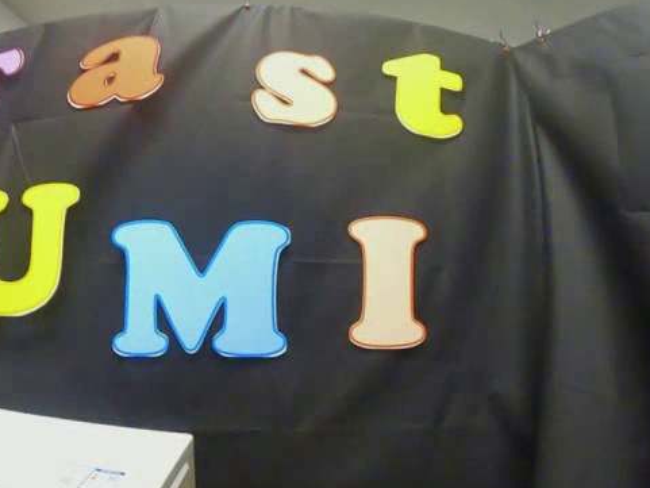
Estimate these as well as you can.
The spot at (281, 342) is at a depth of 0.817 m.
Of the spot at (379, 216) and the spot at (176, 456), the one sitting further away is the spot at (379, 216).
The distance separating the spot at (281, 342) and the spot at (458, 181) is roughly 0.555 m.
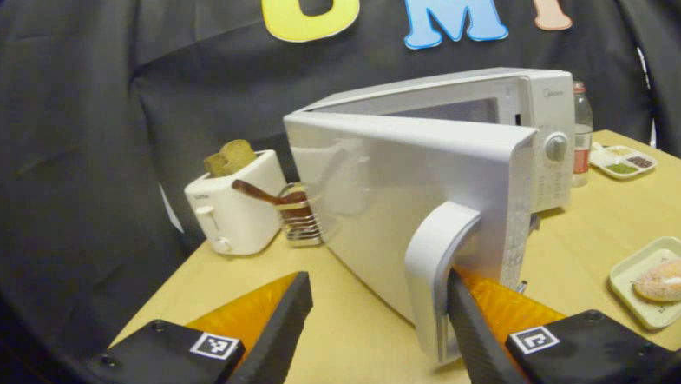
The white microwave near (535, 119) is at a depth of 0.325 m.
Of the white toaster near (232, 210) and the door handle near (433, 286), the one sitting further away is the white toaster.
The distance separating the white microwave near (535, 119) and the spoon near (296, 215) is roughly 0.454 m.
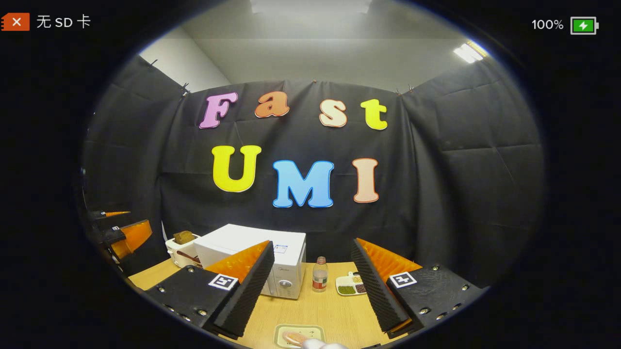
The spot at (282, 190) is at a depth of 0.875 m.
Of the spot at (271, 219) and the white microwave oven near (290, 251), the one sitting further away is the spot at (271, 219).
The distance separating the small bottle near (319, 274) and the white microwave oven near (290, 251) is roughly 0.153 m.
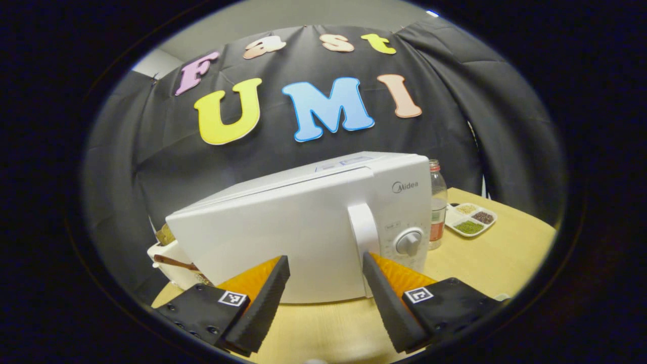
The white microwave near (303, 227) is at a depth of 0.174 m.
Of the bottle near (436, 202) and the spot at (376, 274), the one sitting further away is the bottle near (436, 202).
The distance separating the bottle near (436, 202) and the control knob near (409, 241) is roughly 0.157 m.
